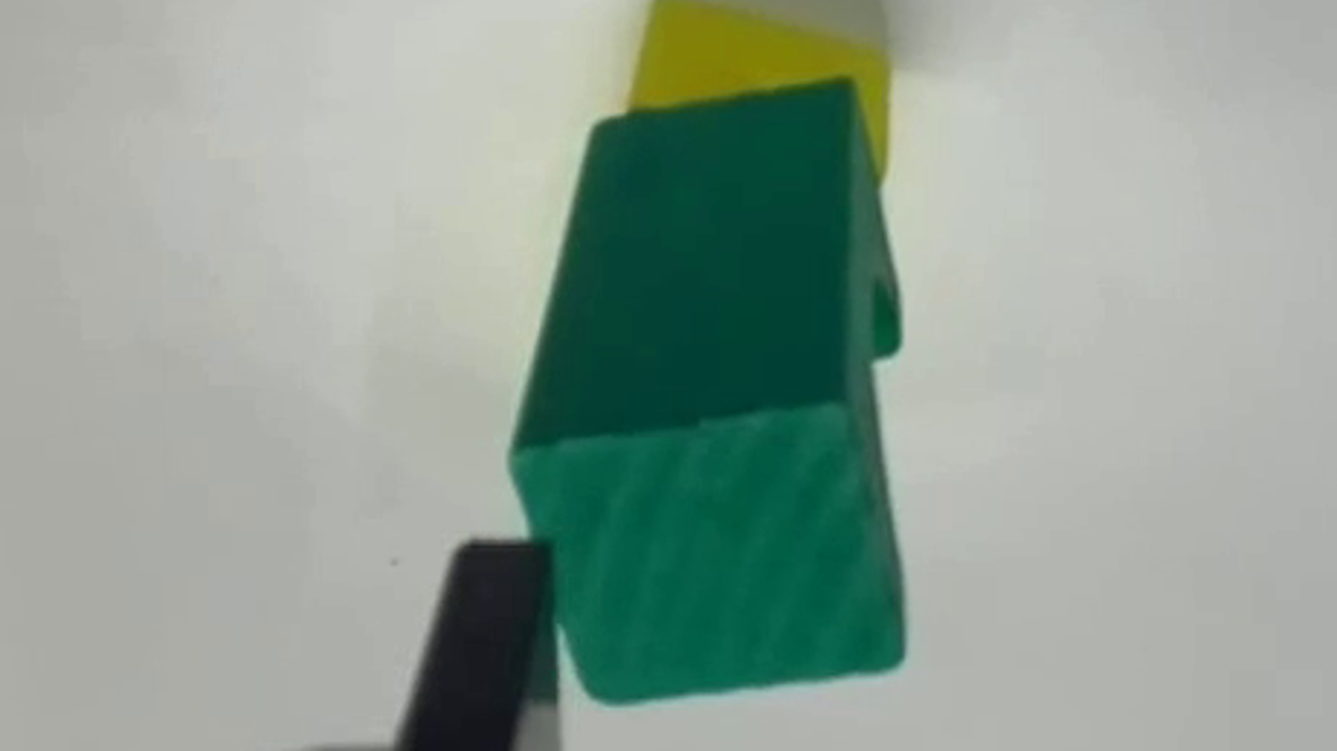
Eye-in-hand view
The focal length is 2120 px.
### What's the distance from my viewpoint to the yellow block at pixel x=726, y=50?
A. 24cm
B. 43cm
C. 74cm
A

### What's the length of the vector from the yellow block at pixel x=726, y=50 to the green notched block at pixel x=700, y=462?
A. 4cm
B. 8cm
B

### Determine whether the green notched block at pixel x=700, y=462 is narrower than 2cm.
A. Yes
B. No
B

